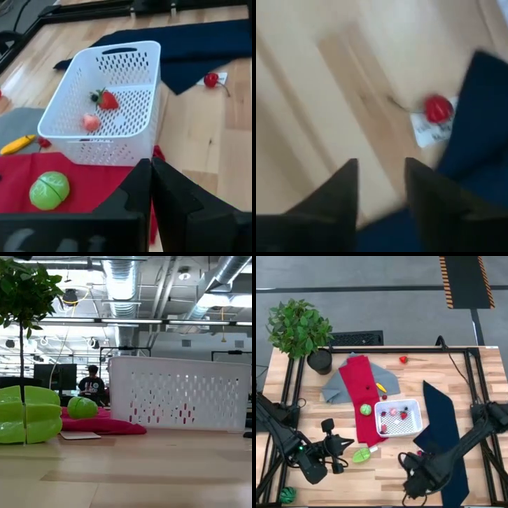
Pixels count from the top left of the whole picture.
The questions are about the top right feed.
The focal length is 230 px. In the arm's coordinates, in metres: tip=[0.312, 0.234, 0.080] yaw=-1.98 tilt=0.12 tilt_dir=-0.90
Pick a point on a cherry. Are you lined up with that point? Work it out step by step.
Cherry: pixel (437, 108)
Going straight down, the gripper lands at: (366, 122)
Gap right in the image ≈ 0.061 m
Gap up in the image ≈ 0.012 m
Image right, in the arm's axes = (cos(yaw), sin(yaw)) = (cos(-1.98), sin(-1.98)) = (-0.398, -0.917)
Image up, in the arm's axes = (-sin(yaw), cos(yaw)) = (0.917, -0.398)
Move = gap right × image right + gap up × image up = 0.061 × (-0.398, -0.917) + 0.012 × (0.917, -0.398) = (-0.013, -0.061) m
Goal = tip + move = (0.312, 0.234) + (-0.013, -0.061) = (0.299, 0.173) m
Length of the move = √((-0.013)² + (-0.061)²) = 0.062 m
Lined up (within 0.02 m)? 0.062 ≥ 0.02, so no
